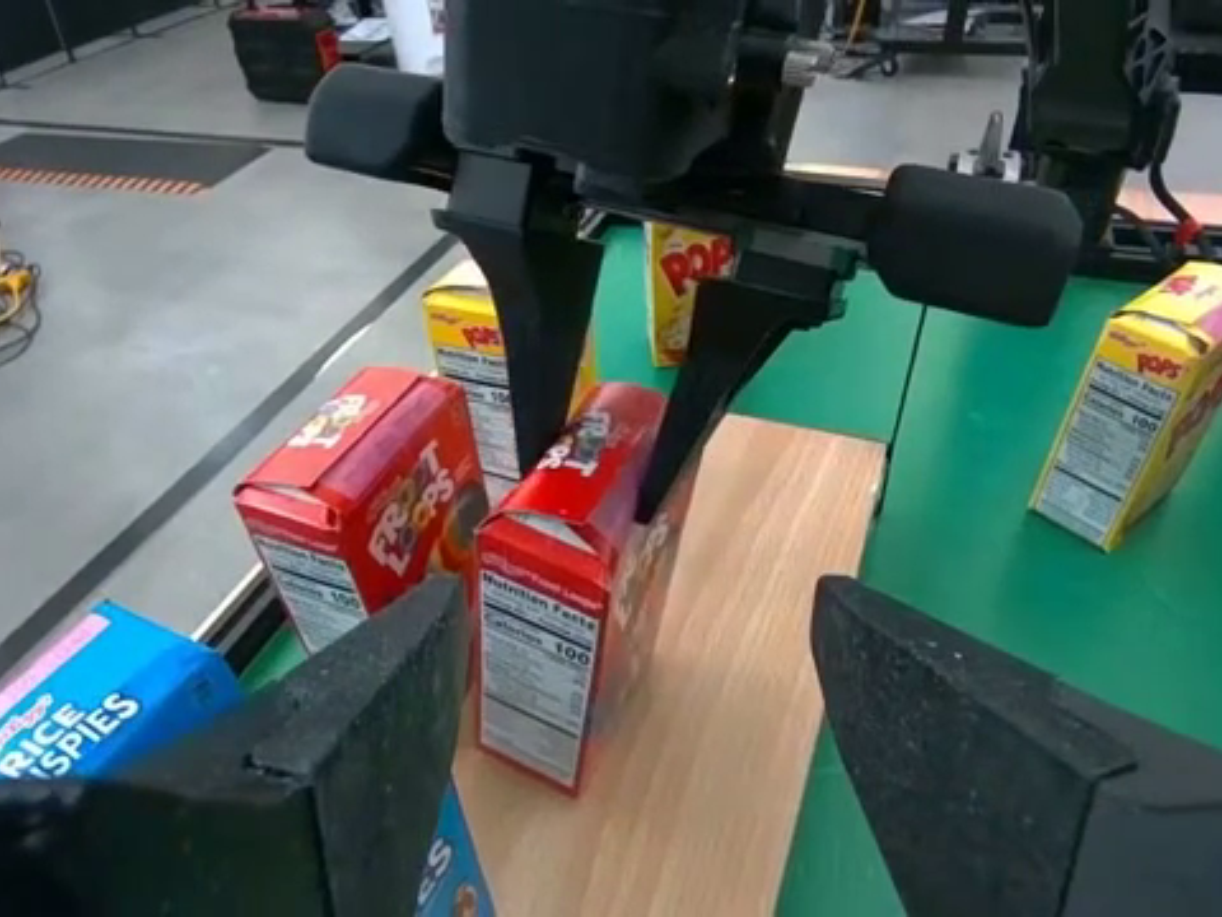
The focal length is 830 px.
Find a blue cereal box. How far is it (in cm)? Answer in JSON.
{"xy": [120, 686], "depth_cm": 19.1}
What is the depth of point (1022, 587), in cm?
40.2
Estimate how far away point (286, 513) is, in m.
0.24
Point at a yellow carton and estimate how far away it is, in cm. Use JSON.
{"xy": [1179, 340], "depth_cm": 34.1}
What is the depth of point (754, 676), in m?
0.32
